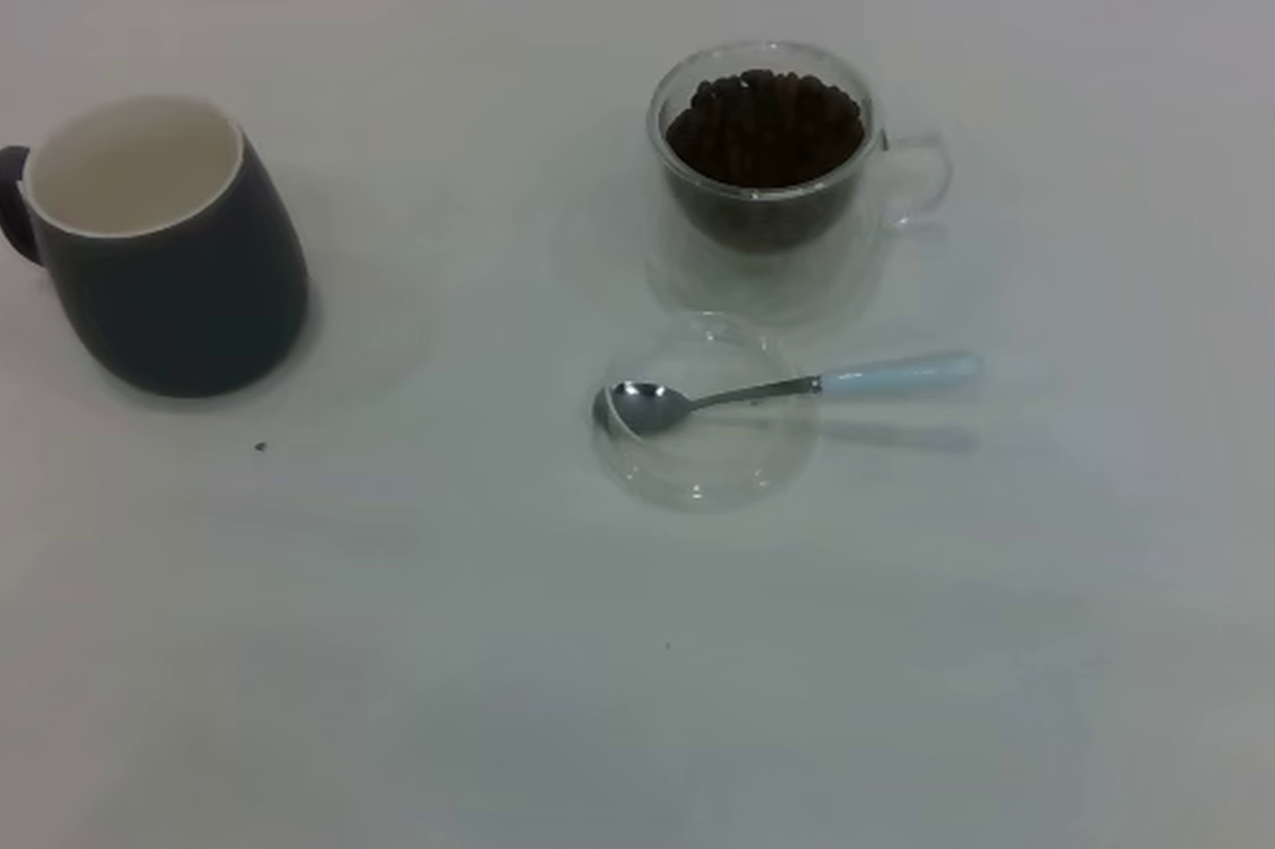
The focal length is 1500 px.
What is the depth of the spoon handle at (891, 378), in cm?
59.5
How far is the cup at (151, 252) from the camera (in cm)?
55.4
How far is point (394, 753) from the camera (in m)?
0.523
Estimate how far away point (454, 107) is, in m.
0.698
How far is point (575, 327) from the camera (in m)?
0.623
